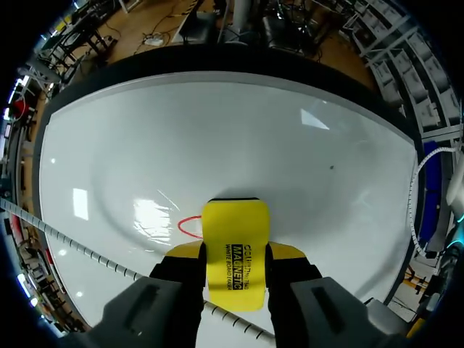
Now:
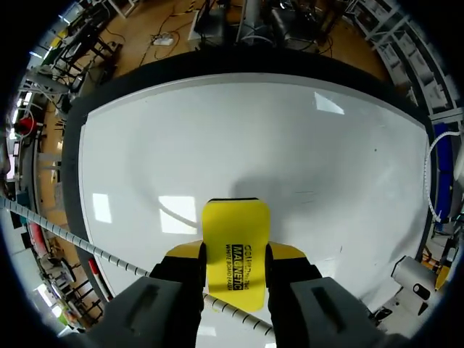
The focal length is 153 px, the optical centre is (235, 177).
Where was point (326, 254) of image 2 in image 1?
hidden
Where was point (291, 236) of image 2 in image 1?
hidden
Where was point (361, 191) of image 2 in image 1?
[298, 226]
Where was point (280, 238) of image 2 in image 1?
hidden
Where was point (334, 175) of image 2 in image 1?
hidden
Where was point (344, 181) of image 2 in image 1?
hidden
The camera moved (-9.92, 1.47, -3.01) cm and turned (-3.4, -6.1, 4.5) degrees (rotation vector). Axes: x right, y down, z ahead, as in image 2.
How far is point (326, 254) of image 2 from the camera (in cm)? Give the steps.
In image 1: hidden, so can't triangulate
Depth by eye ≈ 16.8 cm
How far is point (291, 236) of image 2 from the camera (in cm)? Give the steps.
In image 1: hidden, so can't triangulate
Depth by eye ≈ 16.9 cm
